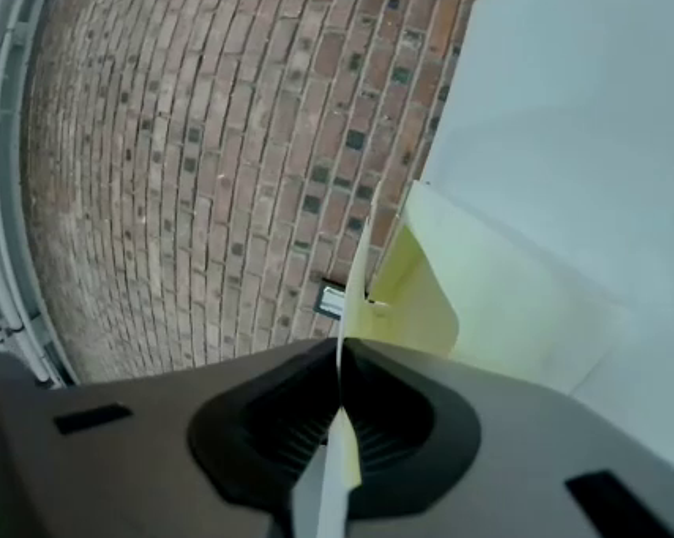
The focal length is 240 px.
What's the 3D distance pixel (305, 366) to pixel (316, 423) in cm?
3.1 cm
Of the two, pixel (305, 366) and pixel (389, 227), which is closest to the camera?
pixel (305, 366)
Report the depth difference of pixel (458, 57) with respect to pixel (316, 423). Answer in cm.
28.5 cm
How far does pixel (505, 139) lie from the point of view of this shot in cm?
21.6 cm
How far is pixel (458, 57) away from pixel (389, 227) in cm?
46.1 cm
please estimate depth for pixel (226, 138)
Answer in cm.
51.8 cm
How far are pixel (505, 139) and pixel (226, 138) from each other in cm?
60.0 cm
